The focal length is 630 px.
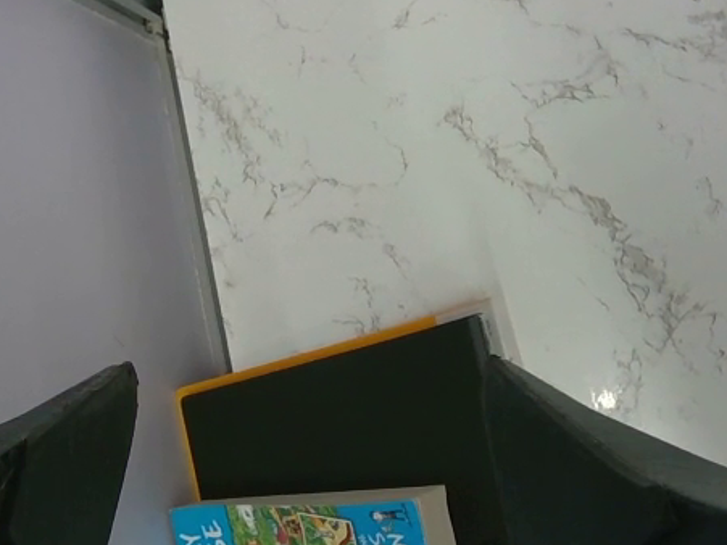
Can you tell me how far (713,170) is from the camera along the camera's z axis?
0.31 metres

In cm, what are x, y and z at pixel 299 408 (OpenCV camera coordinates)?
(-4.0, 8.5, 38.8)

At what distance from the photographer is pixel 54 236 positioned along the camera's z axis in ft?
1.31

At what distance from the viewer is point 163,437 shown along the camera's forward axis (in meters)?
0.43

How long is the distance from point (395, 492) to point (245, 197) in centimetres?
22.3

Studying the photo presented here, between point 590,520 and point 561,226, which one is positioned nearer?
point 590,520

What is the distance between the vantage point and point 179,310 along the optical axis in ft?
1.59

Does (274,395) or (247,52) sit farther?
(247,52)

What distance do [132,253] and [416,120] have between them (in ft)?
0.75

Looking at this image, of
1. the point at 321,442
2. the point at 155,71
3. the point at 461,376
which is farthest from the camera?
the point at 155,71

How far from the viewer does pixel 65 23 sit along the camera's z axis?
463 millimetres

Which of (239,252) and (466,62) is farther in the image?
(239,252)

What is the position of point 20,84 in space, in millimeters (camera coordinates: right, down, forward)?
(-230, -126, 410)

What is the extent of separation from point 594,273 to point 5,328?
0.33 metres

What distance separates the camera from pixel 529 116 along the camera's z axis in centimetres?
35.3

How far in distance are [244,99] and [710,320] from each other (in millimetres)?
317

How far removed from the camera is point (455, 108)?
14.70 inches

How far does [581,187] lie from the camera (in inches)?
13.32

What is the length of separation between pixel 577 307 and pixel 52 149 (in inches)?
13.74

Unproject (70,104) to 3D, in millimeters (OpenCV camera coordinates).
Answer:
(-212, -122, 444)

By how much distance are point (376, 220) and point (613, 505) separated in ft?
1.03

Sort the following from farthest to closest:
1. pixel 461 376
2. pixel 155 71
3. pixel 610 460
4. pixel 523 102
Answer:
pixel 155 71
pixel 523 102
pixel 461 376
pixel 610 460

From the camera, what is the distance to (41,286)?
379 millimetres
